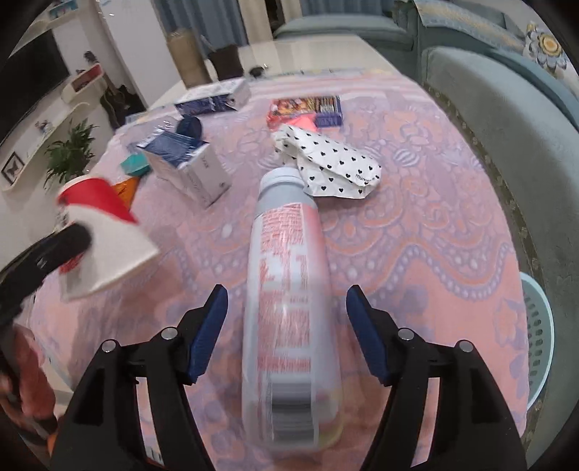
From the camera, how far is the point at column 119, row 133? 0.45m
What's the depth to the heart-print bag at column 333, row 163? 0.15m
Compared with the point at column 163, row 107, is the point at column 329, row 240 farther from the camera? nope
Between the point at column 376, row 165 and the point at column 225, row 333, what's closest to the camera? the point at column 225, row 333
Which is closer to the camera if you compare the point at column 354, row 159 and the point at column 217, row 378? the point at column 217, row 378
